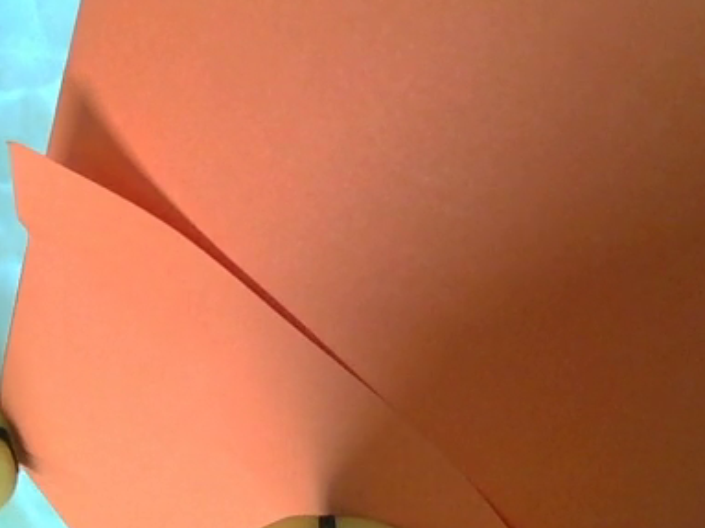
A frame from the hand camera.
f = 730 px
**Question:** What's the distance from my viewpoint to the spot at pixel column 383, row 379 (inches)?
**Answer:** ~3.1 in.

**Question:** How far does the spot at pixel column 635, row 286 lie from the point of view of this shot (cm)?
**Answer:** ~5.9 cm.

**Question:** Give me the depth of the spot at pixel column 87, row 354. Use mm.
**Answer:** ~115 mm.

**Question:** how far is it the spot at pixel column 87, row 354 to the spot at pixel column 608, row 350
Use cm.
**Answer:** ~8.3 cm.

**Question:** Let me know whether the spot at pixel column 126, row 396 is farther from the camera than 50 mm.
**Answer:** Yes.

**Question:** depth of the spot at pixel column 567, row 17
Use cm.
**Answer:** ~5.5 cm.

